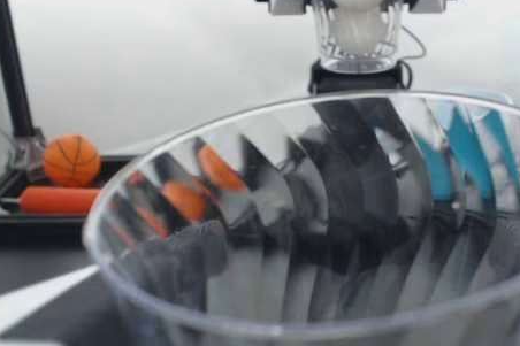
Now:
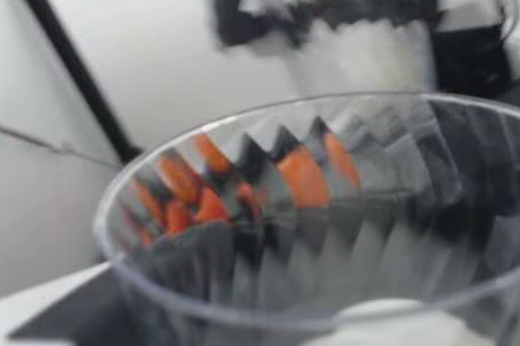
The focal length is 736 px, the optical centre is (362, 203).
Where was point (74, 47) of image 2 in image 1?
[8, 16]
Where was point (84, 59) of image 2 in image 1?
[14, 30]
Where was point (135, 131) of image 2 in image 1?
[39, 110]
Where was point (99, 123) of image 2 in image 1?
[8, 92]
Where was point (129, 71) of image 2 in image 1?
[53, 54]
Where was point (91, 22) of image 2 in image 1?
out of view
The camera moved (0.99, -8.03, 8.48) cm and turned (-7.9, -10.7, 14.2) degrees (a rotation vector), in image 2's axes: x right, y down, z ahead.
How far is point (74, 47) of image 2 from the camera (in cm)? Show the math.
Match in image 1: (8, 16)
Lens distortion: small
Without the rotation = (8, 16) rotated by (7.9, 10.7, -14.2) degrees = (110, -3)
Shift in y = -3 - 47 = -50 px
Pixels from centre = -3 - 203 = -206 px
Depth = (focal length * move down - pixels from centre * move ahead) / shift = (736 * (-8.03) - (-206) * 8.48) / (-50) = (-5910.08 - (-1746.88)) / (-50) = -4163.2 / (-50) = 83.3 cm
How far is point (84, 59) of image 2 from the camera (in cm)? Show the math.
Match in image 1: (14, 30)
Lens distortion: small
Without the rotation = (14, 30) rotated by (7.9, 10.7, -14.2) degrees = (119, 9)
Shift in y = 9 - 59 = -50 px
Pixels from centre = 9 - 203 = -194 px
Depth = (focal length * move down - pixels from centre * move ahead) / shift = (736 * (-8.03) - (-194) * 8.48) / (-50) = (-5910.08 - (-1645.12)) / (-50) = -4264.96 / (-50) = 85.3 cm
